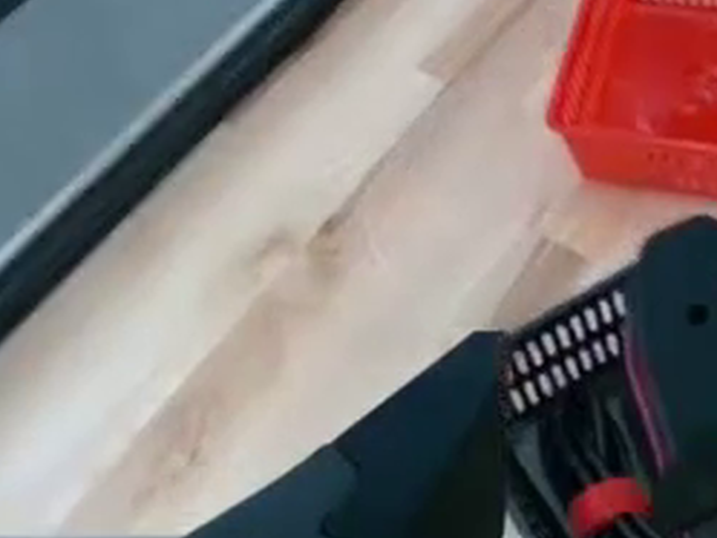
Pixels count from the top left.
Which has the larger distance to the camera, pixel x=44, y=510 or pixel x=35, y=81?
=> pixel x=35, y=81
Measure how far pixel x=436, y=251 and pixel x=179, y=44 are from each other.
=> approx. 1509 mm
What is the true 3D distance from pixel x=70, y=1 to pixel x=116, y=490?
=> approx. 1750 mm
Which lies at the greater depth: pixel x=116, y=490 or pixel x=179, y=44?
=> pixel x=179, y=44
How far does the camera sit from pixel x=436, y=251?
=> approx. 464 mm
Distance of pixel x=182, y=355 from the lens?
=> approx. 470 mm
camera to pixel x=70, y=1 distance pls
=> approx. 2004 mm
